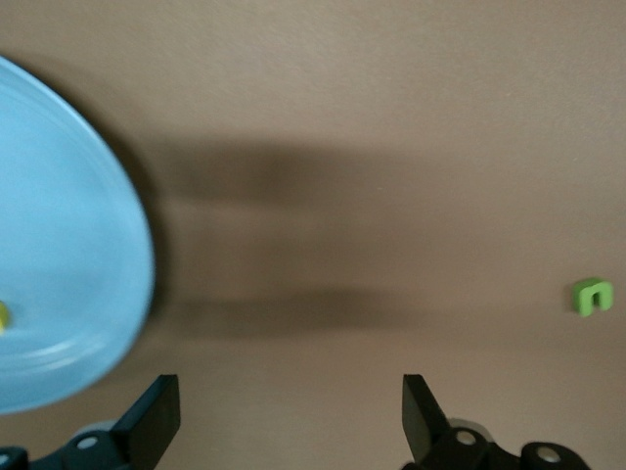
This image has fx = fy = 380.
- How far does the point at column 56, row 287 lie from the point of view of this shot? Use meters.
- 0.211 metres
- am i right that the point at column 186, row 106 is further from camera than the point at column 591, row 126
(Y/N)
- N
- Estimate the real-world distance between the yellow letter at column 3, row 316 and the point at column 29, row 242. Use meters.
- 0.049 metres
